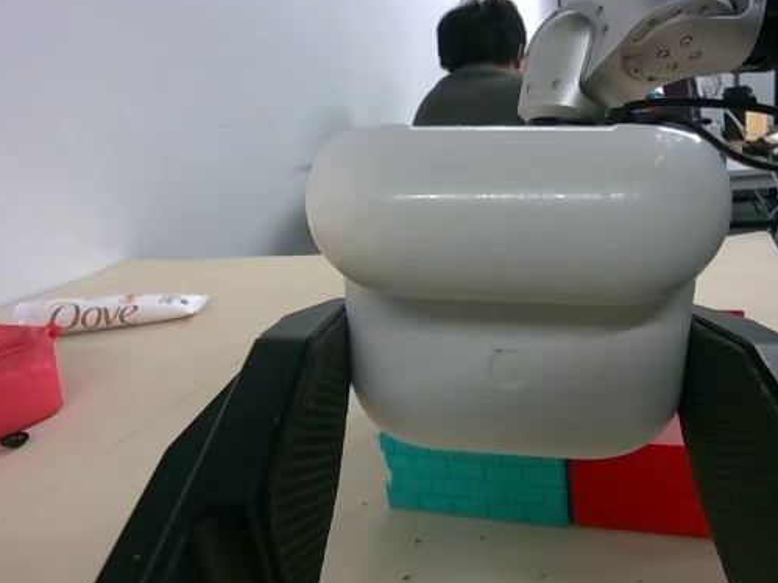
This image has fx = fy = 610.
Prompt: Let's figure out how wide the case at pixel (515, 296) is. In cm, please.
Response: ~5 cm

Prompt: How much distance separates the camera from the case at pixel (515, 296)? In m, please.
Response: ~0.08 m

